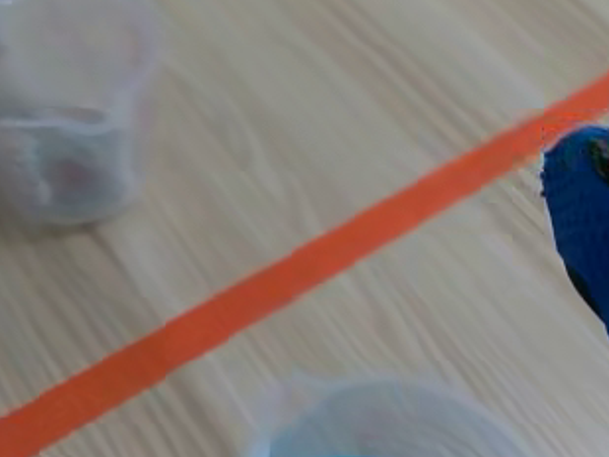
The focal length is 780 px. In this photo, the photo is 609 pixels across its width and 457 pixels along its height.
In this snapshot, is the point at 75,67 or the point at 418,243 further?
the point at 75,67

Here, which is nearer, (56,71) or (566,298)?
(566,298)

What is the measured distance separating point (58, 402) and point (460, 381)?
0.16 meters

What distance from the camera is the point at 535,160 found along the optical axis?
1.308ft

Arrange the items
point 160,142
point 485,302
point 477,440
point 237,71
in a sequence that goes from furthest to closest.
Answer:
1. point 237,71
2. point 160,142
3. point 485,302
4. point 477,440

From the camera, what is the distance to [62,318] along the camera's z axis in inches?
13.05

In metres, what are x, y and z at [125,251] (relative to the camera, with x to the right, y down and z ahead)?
(-0.081, 0.010, 0.351)

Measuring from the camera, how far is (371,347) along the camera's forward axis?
0.34 m

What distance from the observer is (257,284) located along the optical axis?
1.136 ft

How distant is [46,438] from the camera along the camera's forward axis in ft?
1.00

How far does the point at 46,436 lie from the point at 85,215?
9.5 cm

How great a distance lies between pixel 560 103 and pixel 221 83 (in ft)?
0.61

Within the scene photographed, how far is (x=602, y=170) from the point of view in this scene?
101 mm

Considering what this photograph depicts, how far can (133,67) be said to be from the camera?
1.091 feet

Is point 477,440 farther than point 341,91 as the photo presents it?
No

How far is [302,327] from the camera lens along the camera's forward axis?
1.110 ft

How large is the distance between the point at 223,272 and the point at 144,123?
7.7cm

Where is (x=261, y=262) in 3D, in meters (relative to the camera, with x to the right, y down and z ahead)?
(-0.020, 0.015, 0.353)

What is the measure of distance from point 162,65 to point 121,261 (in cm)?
12.1

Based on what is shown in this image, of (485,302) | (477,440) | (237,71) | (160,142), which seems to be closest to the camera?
(477,440)

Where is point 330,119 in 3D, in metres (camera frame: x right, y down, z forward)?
(0.013, -0.058, 0.401)

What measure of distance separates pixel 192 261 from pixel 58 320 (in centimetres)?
6.2

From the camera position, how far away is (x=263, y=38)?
16.92 inches
